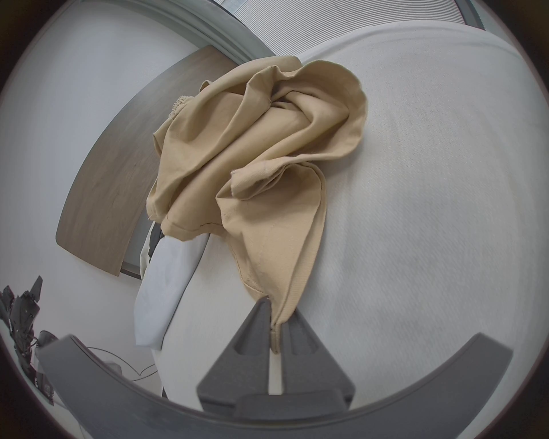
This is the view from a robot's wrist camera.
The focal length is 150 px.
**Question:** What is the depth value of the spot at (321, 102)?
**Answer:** 9 centimeters.

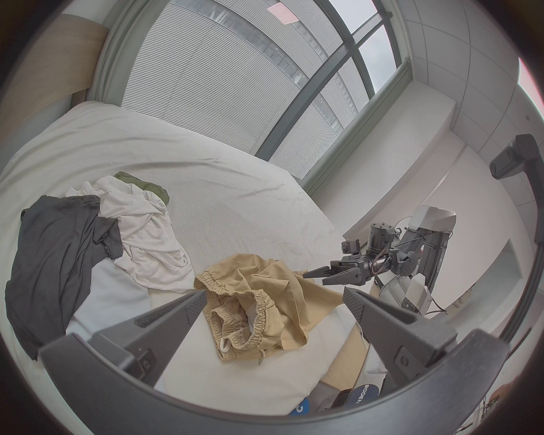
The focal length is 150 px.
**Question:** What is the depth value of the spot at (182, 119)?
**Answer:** 89 centimeters.

